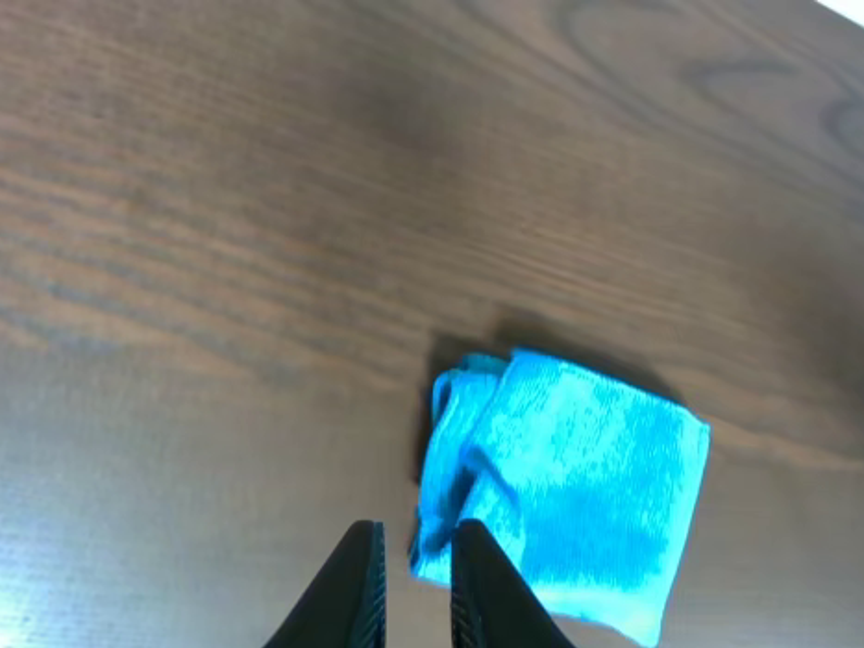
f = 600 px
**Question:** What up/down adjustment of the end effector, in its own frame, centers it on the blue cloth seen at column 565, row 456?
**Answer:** 4.4 inches down.

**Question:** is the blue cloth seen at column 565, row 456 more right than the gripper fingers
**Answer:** Yes.

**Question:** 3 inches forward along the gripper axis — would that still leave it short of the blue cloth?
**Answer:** Yes.

